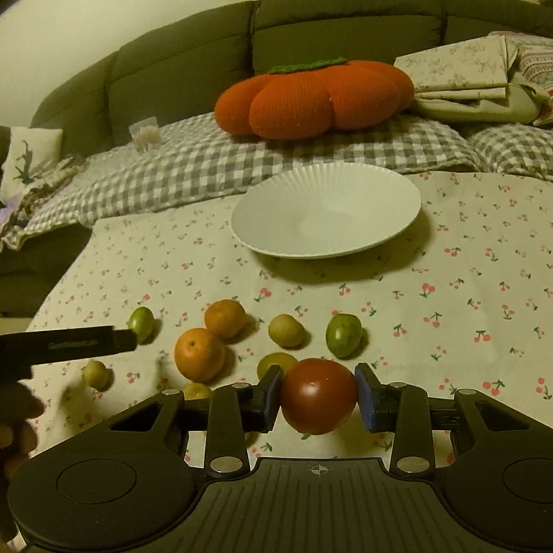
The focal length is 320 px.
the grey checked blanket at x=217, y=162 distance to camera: 18.4in
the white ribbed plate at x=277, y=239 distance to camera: 13.3in
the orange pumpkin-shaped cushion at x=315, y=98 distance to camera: 15.6in
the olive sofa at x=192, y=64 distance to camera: 30.0in
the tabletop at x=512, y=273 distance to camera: 10.8in
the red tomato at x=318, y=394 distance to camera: 4.6in
